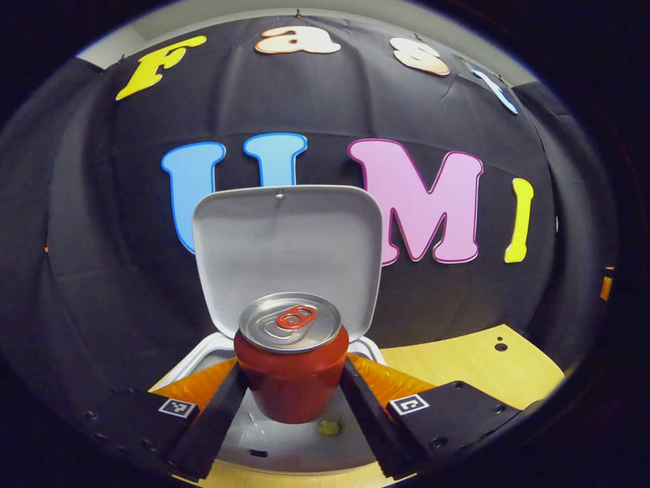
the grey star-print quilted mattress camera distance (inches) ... not visible
